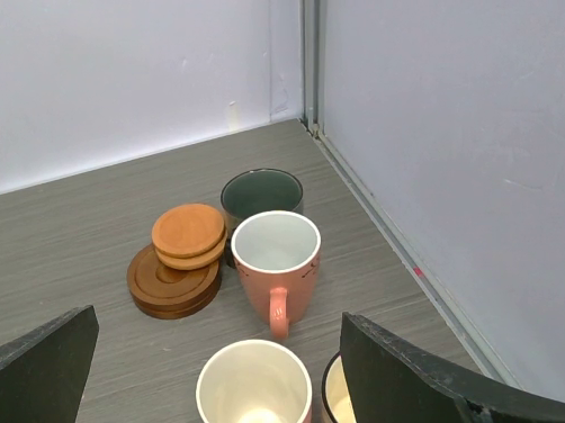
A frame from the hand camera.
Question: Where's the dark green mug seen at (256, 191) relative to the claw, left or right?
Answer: right

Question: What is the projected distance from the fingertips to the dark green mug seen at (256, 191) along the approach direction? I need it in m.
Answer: about 0.315 meters

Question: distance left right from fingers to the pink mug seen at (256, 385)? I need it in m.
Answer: 0.029 meters right

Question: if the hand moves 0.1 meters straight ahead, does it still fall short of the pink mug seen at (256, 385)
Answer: no

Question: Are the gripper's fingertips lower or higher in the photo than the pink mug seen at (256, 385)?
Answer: higher

